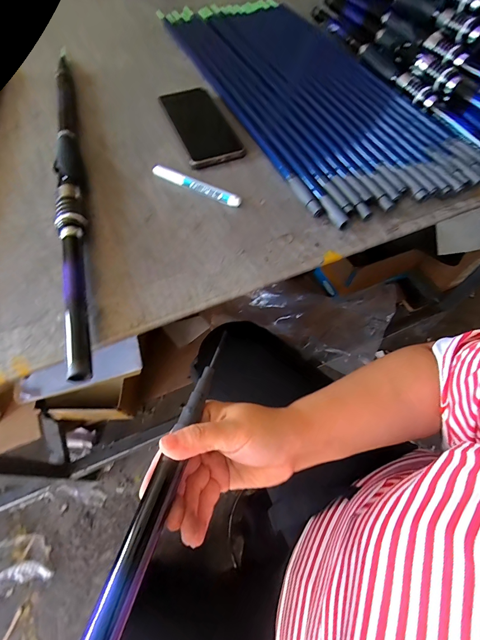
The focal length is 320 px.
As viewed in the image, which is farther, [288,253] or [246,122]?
[246,122]

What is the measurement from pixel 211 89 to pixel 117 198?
0.253 meters

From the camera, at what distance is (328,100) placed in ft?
1.539

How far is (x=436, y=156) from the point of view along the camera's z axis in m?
0.405

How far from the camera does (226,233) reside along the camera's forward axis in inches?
14.02

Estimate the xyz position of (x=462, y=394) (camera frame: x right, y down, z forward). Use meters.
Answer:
(0.191, 0.064, 0.271)

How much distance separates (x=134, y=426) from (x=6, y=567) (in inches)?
18.28

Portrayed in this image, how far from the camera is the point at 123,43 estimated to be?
55.9cm

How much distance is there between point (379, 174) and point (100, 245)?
340 millimetres

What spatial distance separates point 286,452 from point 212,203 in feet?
0.924

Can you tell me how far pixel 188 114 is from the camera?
1.469 ft

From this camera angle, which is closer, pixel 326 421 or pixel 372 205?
pixel 326 421

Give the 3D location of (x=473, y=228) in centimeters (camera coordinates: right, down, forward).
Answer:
(60.5, -23.7, 81.8)

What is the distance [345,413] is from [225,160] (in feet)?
1.107

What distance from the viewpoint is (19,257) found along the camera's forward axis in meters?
0.336

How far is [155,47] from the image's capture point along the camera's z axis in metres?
0.556

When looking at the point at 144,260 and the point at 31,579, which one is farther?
the point at 31,579

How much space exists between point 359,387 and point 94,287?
0.279 meters

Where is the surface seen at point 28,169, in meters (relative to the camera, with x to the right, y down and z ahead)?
(-0.266, -0.189, 0.398)

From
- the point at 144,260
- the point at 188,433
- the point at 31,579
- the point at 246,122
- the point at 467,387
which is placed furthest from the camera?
the point at 31,579

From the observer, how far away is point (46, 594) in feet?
2.712

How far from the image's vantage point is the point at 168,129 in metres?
0.436

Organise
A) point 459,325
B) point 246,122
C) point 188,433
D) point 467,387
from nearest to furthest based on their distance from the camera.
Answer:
point 188,433
point 467,387
point 246,122
point 459,325
